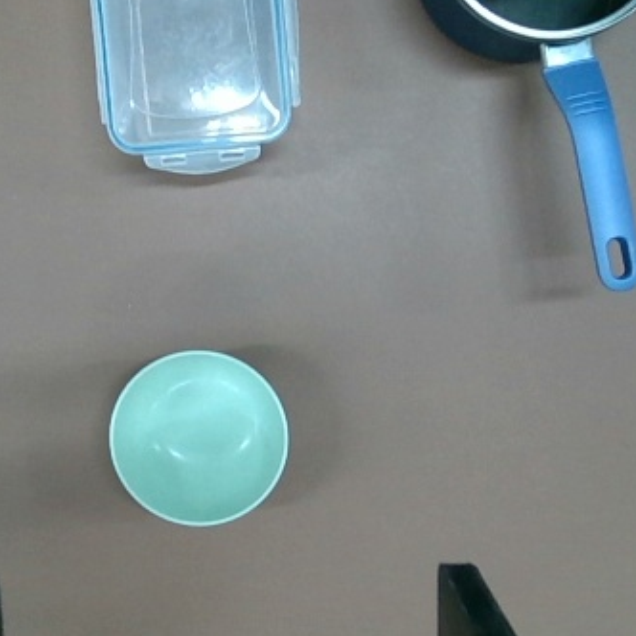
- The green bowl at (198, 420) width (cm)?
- 13.5 cm.
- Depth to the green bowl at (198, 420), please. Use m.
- 0.599 m.
